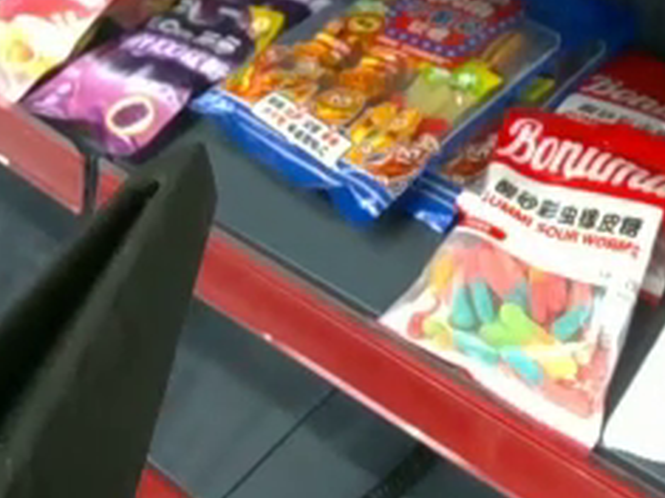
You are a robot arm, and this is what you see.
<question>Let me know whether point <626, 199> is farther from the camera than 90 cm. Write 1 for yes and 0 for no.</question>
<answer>0</answer>
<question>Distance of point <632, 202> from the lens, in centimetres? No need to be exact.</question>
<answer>46 cm</answer>
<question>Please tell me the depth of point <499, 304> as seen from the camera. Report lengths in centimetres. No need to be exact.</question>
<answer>47 cm</answer>
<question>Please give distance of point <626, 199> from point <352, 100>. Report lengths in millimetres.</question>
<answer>186 mm</answer>
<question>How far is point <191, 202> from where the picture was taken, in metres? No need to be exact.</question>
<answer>0.12 m</answer>
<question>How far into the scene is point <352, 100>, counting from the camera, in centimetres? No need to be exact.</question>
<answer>57 cm</answer>
